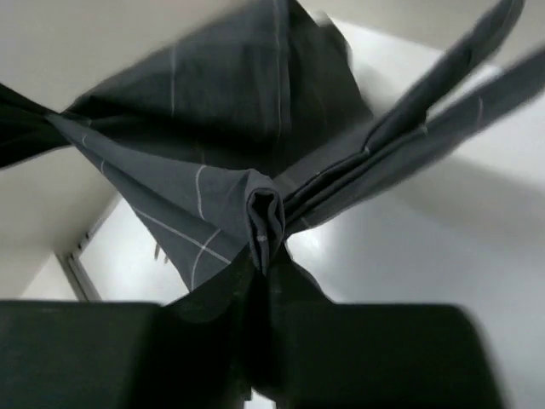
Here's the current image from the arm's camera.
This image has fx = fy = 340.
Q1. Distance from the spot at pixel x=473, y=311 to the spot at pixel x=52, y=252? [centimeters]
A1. 81.8 centimeters.

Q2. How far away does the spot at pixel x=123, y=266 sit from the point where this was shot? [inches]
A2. 25.3 inches.

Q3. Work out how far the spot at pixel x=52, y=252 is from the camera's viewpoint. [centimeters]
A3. 74.3 centimeters.

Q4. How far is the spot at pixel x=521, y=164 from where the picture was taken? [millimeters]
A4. 395 millimeters.

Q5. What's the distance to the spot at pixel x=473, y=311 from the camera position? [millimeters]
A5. 371 millimeters.

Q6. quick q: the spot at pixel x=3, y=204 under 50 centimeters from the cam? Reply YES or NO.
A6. NO.

